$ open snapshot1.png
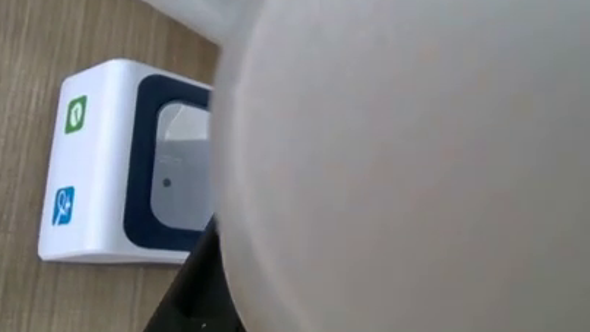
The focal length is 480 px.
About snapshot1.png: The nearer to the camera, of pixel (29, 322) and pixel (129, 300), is pixel (29, 322).
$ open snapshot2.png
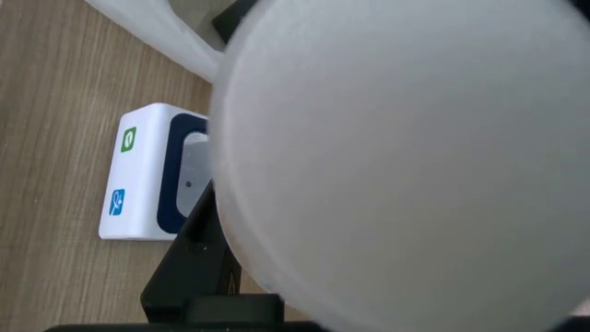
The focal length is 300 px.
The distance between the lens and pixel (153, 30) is 0.24 metres.
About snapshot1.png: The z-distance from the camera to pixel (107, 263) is 0.24 metres.
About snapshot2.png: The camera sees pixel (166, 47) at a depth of 0.25 metres.
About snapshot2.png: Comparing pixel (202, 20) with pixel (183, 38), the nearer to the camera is pixel (183, 38).
